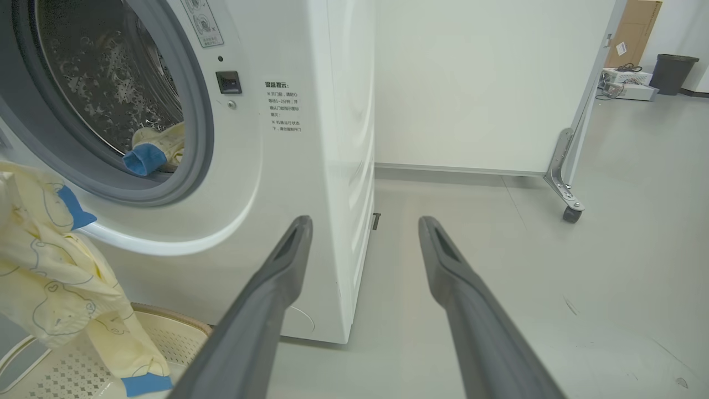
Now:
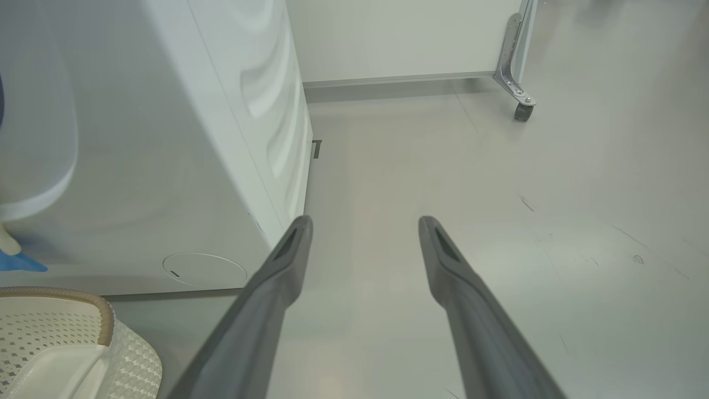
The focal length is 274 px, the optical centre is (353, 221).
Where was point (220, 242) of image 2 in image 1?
[305, 299]
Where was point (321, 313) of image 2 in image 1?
[368, 375]
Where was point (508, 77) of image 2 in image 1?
[558, 180]
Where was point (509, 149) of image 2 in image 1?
[556, 248]
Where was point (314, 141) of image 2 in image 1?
[375, 213]
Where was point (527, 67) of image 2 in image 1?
[579, 169]
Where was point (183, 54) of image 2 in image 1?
[330, 182]
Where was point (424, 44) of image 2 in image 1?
[481, 145]
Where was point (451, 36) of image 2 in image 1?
[507, 141]
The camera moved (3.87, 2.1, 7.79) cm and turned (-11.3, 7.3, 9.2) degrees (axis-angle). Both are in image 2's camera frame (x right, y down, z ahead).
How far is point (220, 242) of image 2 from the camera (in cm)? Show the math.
Match in image 1: (305, 299)
Lens distortion: small
Without the rotation = (305, 299) rotated by (11.3, -7.3, -9.2) degrees = (279, 254)
Parallax in x = 279 − 220 = 59 px
Pixels from centre = 279 − 353 = -74 px
Depth = (focal length × move right − pixels from centre × move ahead) ÷ parallax = (274 × 3.87 − (-74) × 7.79) ÷ 59 = (1060.38 − (-576.46)) ÷ 59 = 1636.84 ÷ 59 = 27.7 cm
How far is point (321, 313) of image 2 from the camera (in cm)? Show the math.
Match in image 1: (368, 375)
Lens distortion: small
Without the rotation = (368, 375) rotated by (11.3, -7.3, -9.2) degrees = (352, 309)
Parallax in x = 352 − 321 = 31 px
Pixels from centre = 352 − 353 = -1 px
Depth = (focal length × move right − pixels from centre × move ahead) ÷ parallax = (274 × 3.87 − (-1) × 7.79) ÷ 31 = (1060.38 − (-7.79)) ÷ 31 = 1068.17 ÷ 31 = 34.5 cm
